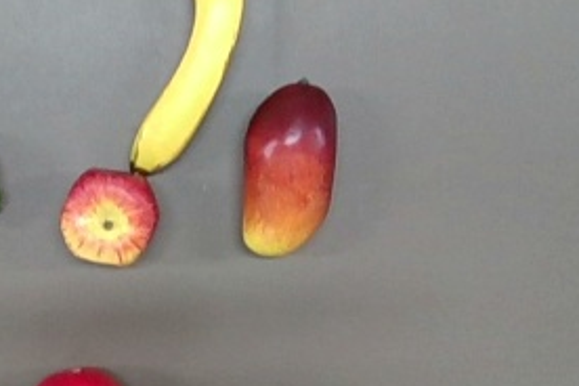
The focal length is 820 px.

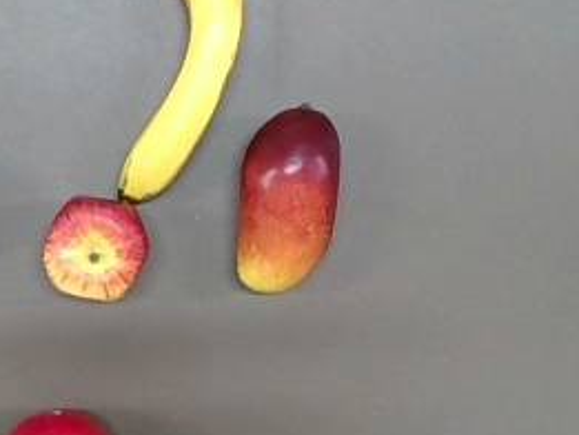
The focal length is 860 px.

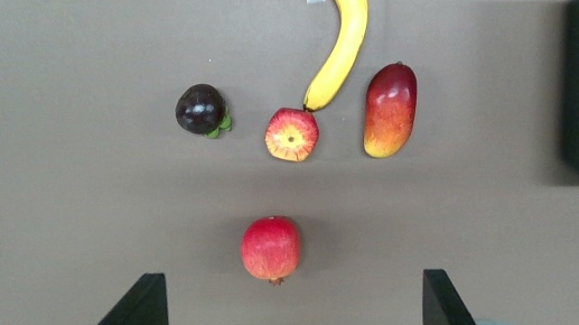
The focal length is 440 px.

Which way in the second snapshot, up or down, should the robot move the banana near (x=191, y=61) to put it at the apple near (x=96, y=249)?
down
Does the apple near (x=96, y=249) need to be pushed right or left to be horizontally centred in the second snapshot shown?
right
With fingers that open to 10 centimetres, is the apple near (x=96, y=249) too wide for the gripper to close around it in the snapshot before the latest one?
no
